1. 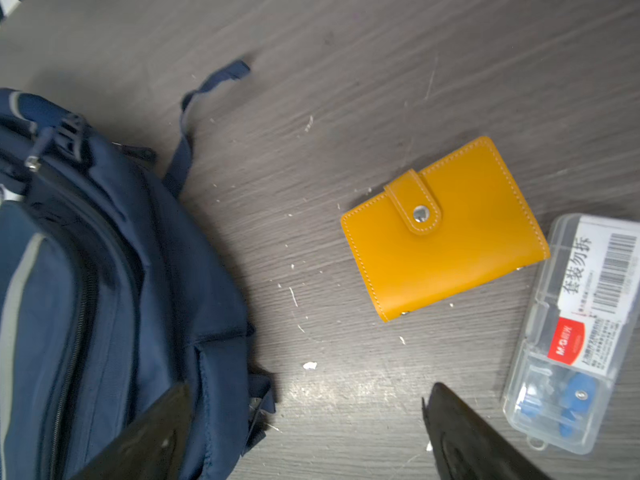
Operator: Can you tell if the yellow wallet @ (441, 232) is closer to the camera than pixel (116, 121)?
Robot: Yes
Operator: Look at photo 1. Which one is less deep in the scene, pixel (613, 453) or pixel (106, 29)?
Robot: pixel (613, 453)
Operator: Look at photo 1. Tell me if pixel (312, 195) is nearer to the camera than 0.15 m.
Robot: No
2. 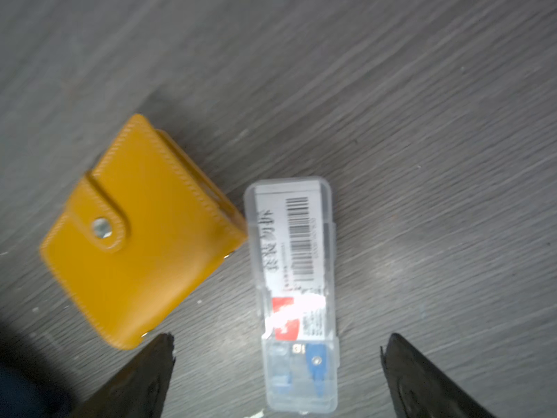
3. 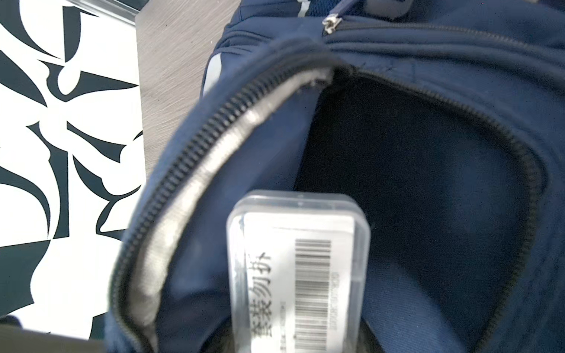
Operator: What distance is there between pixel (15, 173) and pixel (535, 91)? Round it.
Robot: Roughly 0.71 m.
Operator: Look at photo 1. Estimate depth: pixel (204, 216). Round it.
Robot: Looks like 0.27 m.
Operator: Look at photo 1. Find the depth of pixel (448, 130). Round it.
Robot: 0.18 m from the camera.
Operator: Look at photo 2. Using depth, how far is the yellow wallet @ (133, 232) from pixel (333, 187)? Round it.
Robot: It's about 0.11 m.
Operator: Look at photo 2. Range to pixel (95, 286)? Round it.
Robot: 0.14 m.
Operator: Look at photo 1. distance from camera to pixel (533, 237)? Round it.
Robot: 0.16 m from the camera.
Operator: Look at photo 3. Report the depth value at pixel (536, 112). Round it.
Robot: 0.10 m or so.
